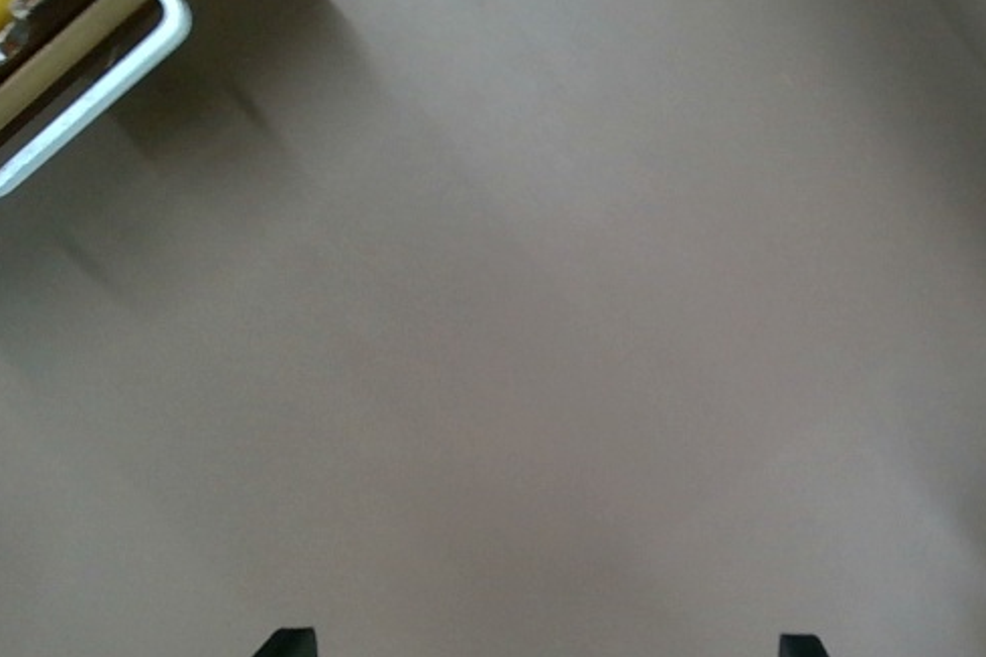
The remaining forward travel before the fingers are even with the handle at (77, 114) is 0.282 m.
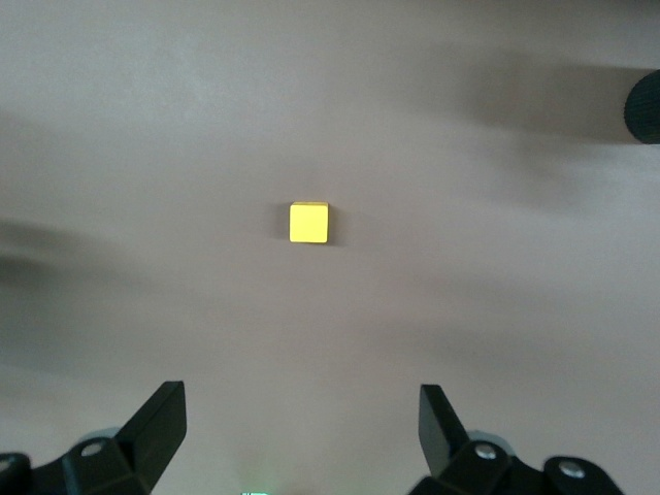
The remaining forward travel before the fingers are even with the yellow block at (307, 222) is 0.374 m.
